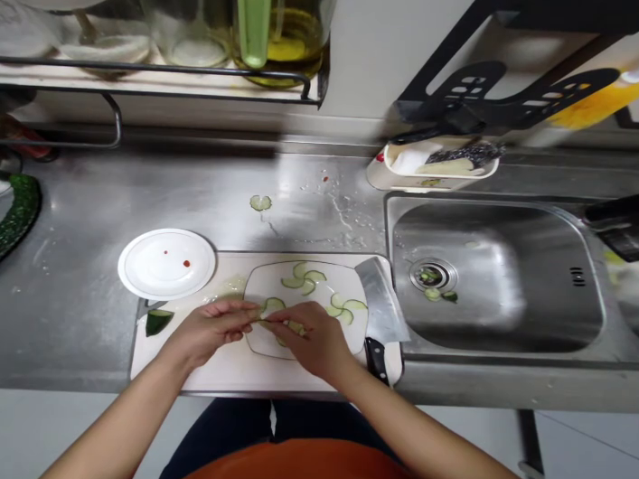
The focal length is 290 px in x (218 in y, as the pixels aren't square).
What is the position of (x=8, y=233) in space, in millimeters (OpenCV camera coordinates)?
(-486, -11, 364)

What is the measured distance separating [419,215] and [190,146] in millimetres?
541

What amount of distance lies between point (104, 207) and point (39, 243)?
128 mm

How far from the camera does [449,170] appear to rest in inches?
19.45

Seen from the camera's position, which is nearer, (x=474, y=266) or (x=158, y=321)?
(x=158, y=321)

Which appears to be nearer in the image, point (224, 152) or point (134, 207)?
point (134, 207)

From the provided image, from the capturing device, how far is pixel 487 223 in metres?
0.73

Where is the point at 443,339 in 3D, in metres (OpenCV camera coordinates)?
(0.255, 0.282, 0.692)

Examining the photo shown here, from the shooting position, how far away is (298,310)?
0.35 m

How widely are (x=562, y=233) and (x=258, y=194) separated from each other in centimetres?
58.7

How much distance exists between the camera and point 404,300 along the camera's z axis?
0.72 metres

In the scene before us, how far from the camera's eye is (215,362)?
0.40 m

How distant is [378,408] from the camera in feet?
1.03

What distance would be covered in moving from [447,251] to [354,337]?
1.410ft

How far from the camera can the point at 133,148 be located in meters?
0.47

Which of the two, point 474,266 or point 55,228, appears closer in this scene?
point 55,228

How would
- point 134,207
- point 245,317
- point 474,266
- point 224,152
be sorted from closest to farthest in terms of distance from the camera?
point 245,317 < point 134,207 < point 224,152 < point 474,266

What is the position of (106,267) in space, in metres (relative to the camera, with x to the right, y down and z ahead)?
(-0.347, 0.062, 0.413)

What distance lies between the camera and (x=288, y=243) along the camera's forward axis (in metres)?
0.48

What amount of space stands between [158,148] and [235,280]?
13.77 inches

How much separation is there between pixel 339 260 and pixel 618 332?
1.672ft

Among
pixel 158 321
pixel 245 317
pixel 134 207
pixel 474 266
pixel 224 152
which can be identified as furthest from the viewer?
pixel 474 266

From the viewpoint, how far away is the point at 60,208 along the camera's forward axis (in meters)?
0.42
